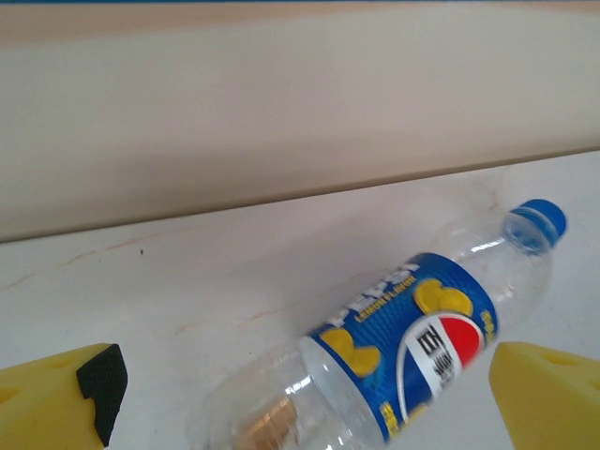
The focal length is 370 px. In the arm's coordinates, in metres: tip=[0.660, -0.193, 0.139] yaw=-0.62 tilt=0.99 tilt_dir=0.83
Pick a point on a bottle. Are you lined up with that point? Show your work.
Bottle: at (403, 342)
Where the gripper would land if it went straight down: (268, 401)
Offset right in the image ≈ 0.050 m
Offset up in the image ≈ 0.017 m
Image right, in the arm's axes = (cos(yaw), sin(yaw)) = (cos(-0.62), sin(-0.62)) = (0.814, -0.581)
Image up, in the arm's axes = (-sin(yaw), cos(yaw)) = (0.581, 0.814)
Move = offset right × image right + offset up × image up = 0.050 × (0.814, -0.581) + 0.017 × (0.581, 0.814) = (0.051, -0.015) m
New position = tip + move = (0.660, -0.193) + (0.051, -0.015) = (0.711, -0.208) m
Distance to move = √(0.051² + (-0.015)²) = 0.053 m
Lined up (within 0.02 m)? 0.053 ≥ 0.02, so no
